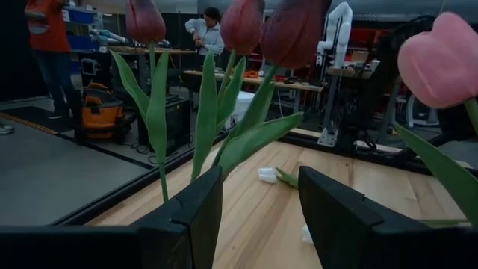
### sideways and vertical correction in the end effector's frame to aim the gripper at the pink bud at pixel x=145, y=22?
left 9.7 centimetres and up 7.8 centimetres

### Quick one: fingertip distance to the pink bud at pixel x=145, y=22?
19.0 centimetres

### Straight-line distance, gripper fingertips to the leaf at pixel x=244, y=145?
3.7 centimetres

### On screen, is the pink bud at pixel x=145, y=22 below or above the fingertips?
above

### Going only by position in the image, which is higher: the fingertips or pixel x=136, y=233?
the fingertips

